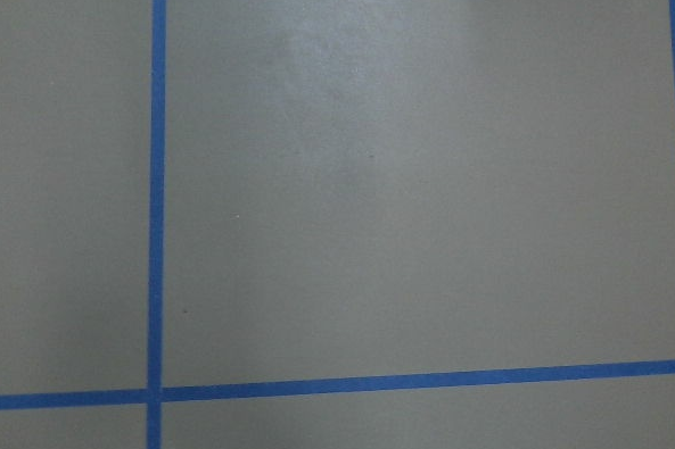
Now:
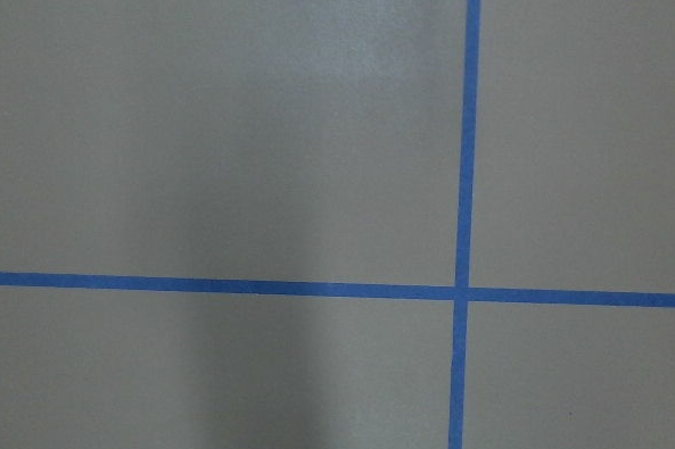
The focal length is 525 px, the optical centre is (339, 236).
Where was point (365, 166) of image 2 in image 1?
[603, 247]
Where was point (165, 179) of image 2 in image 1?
[411, 273]
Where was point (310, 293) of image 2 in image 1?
[564, 378]
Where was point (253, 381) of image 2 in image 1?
out of view
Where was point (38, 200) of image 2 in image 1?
[281, 304]
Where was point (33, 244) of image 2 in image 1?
[279, 351]
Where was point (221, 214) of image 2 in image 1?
[469, 304]
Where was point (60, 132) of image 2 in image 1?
[300, 233]
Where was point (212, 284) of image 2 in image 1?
[467, 377]
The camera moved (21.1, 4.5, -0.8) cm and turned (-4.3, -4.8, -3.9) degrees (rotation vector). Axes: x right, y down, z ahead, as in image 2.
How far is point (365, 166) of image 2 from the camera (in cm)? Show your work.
In image 1: (603, 247)
Lens distortion: small
Corrected for the turn = (603, 247) rotated by (4.3, 4.8, 3.9) degrees = (661, 228)
Parallax in x = 661 − 365 = 296 px
Pixels from centre = 661 − 339 = 322 px
Depth = (focal length × move right − pixels from centre × move ahead) ÷ parallax = (525 × 21.1 − 322 × (-0.8)) ÷ 296 = (11077.5 − (-257.6)) ÷ 296 = 11335.1 ÷ 296 = 38.3 cm
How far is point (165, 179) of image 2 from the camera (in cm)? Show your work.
In image 1: (411, 273)
Lens distortion: small
Corrected for the turn = (411, 273) rotated by (4.3, 4.8, 3.9) degrees = (455, 240)
Parallax in x = 455 − 165 = 290 px
Pixels from centre = 455 − 339 = 116 px
Depth = (focal length × move right − pixels from centre × move ahead) ÷ parallax = (525 × 21.1 − 116 × (-0.8)) ÷ 290 = (11077.5 − (-92.8)) ÷ 290 = 11170.3 ÷ 290 = 38.5 cm
